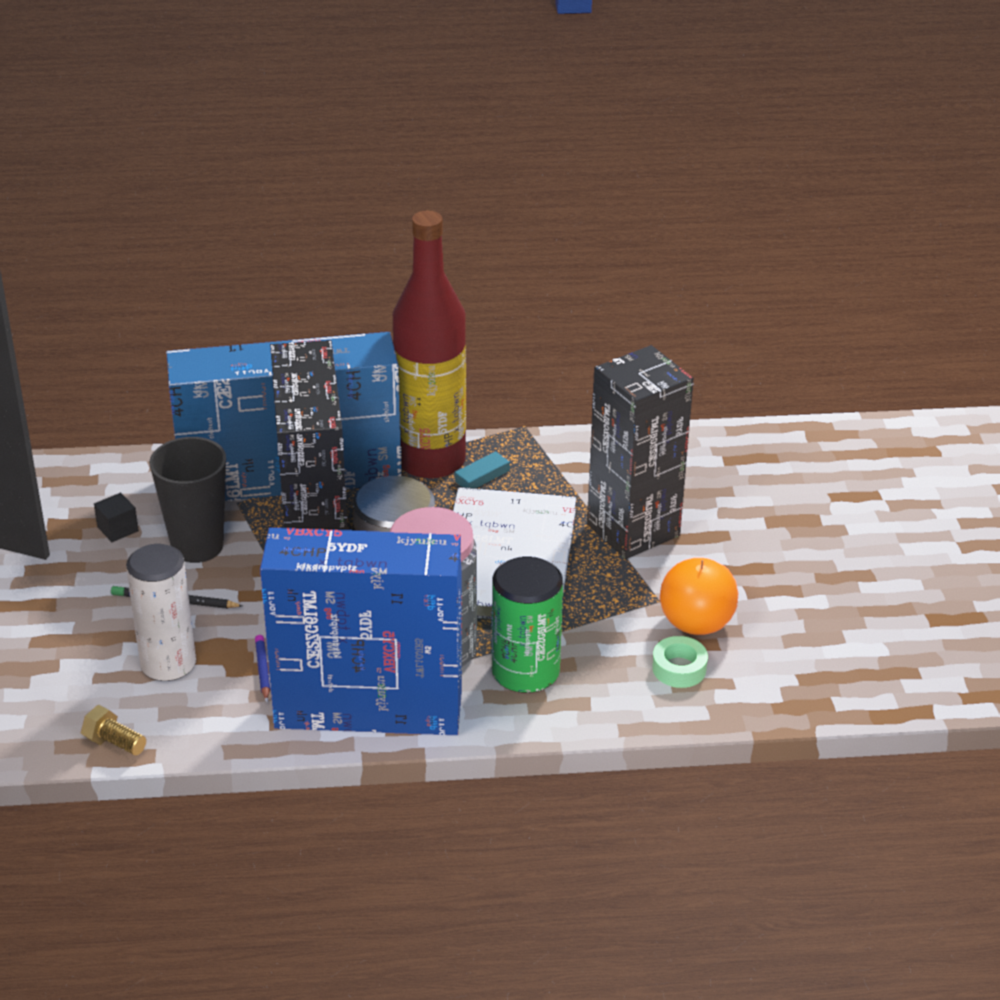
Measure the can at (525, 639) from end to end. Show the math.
Real span ~ 13.2 cm
Edges: (525, 692), (527, 556)
Span in the image = sqrt((527 - 525)**2 + (692 - 556)**2) = 136 px
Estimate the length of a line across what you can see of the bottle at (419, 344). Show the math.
Real span ~ 7.5 cm
Edges: (393, 344), (465, 344)
Span in the image = 465 - 393 = 72 px
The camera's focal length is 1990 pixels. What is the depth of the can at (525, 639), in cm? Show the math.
Depth = focal length * real span / span in the image = 1990 * 13.2 / 136 = 193.1 cm
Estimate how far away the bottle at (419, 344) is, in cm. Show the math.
Depth = focal length * real span / span in the image = 1990 * 7.5 / 72 = 207.3 cm
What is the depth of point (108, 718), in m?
1.827
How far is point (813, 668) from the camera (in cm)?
192.1
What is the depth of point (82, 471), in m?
2.152
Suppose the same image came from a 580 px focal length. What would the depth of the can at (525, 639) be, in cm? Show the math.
Depth = focal length * real span / span in the image = 580 * 13.2 / 136 = 56.3 cm
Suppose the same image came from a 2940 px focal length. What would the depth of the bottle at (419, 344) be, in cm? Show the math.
Depth = focal length * real span / span in the image = 2940 * 7.5 / 72 = 306.2 cm
